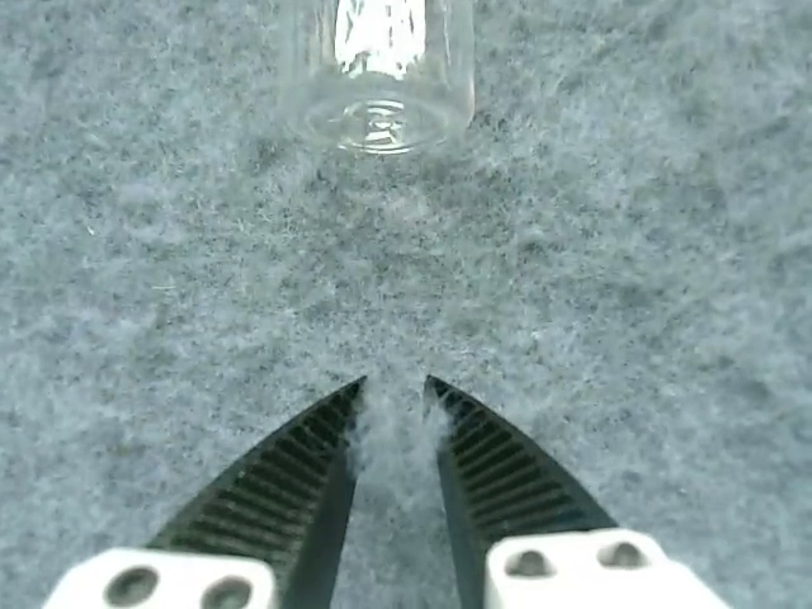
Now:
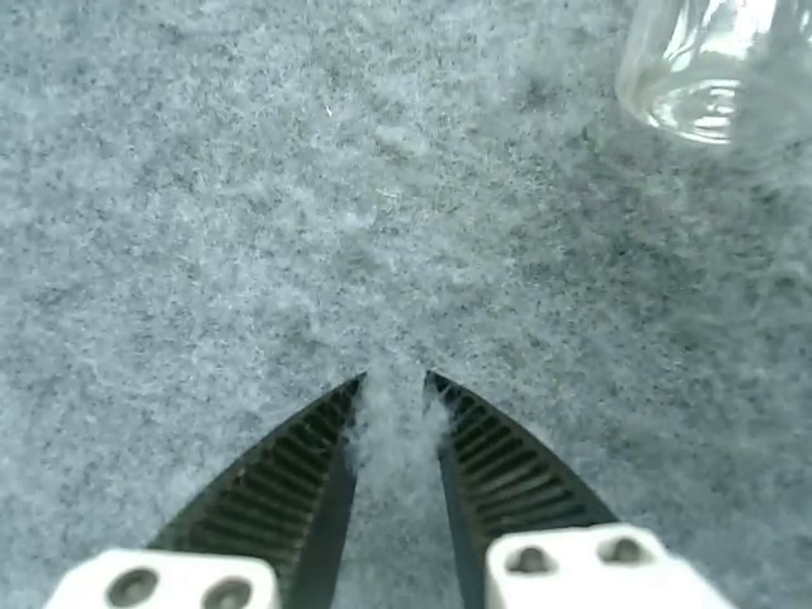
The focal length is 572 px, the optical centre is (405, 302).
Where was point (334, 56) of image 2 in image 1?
[81, 181]
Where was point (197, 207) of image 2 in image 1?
[0, 359]
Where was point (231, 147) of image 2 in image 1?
[15, 294]
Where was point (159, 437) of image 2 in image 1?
[29, 584]
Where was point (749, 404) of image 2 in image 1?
[537, 367]
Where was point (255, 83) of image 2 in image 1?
[20, 229]
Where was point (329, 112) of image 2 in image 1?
[91, 232]
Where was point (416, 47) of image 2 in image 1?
[151, 149]
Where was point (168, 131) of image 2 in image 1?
out of view
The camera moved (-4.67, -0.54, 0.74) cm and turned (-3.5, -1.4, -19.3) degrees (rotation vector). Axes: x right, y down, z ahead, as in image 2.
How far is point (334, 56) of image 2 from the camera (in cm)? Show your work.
Match in image 1: (81, 181)
Lens distortion: small
Corrected for the turn = (81, 181) rotated by (3.5, 1.4, 19.3) degrees = (157, 47)
Shift in x = 157 - 334 = -177 px
Pixels from centre = 157 - 405 = -248 px
Depth = (focal length · move right - pixels from centre · move ahead) / shift = (572 · (-4.67) - (-248) · 0.74) / (-177) = (-2671.24 - (-183.52)) / (-177) = -2487.72 / (-177) = 14.1 cm
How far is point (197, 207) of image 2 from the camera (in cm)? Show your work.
Match in image 1: (0, 359)
Lens distortion: small
Corrected for the turn = (0, 359) rotated by (3.5, 1.4, 19.3) degrees = (29, 191)
Shift in x = 29 - 197 = -168 px
Pixels from centre = 29 - 405 = -376 px
Depth = (focal length · move right - pixels from centre · move ahead) / shift = (572 · (-4.67) - (-376) · 0.74) / (-168) = (-2671.24 - (-278.24)) / (-168) = -2393 / (-168) = 14.2 cm
